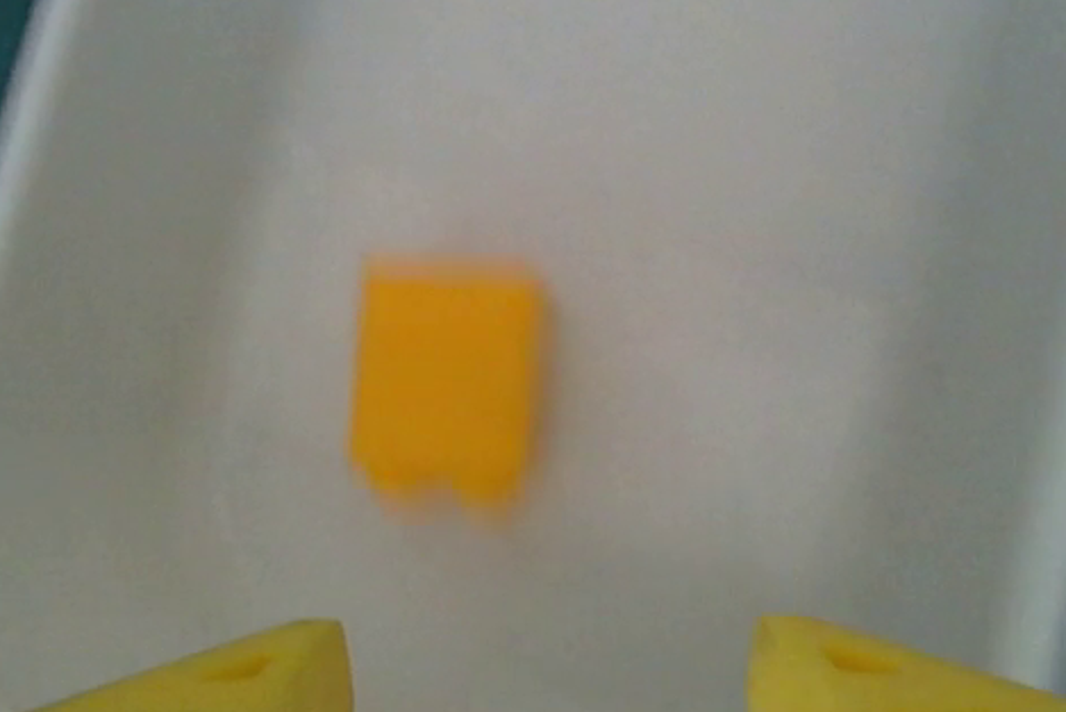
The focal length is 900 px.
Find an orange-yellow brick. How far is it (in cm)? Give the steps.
Location: (448, 337)
Opposite edges: (354, 373), (538, 390)
Apparent size = sqrt((538 - 354)^2 + (390 - 373)^2) = 185 px
Real size: about 3.3 cm
Depth = focal length * real size / apparent size = 900 * 3.3 / 185 = 16.1 cm
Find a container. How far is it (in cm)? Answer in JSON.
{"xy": [823, 80], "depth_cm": 18.3}
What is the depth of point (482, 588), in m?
0.186
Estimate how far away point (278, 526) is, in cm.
19.2
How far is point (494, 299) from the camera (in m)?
0.157
